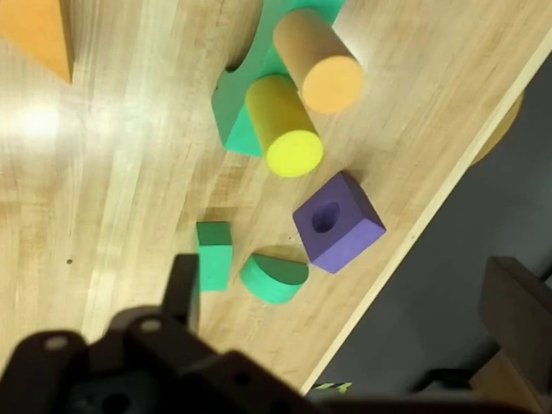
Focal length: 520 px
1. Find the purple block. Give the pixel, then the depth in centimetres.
(x=353, y=241), 51.6 cm
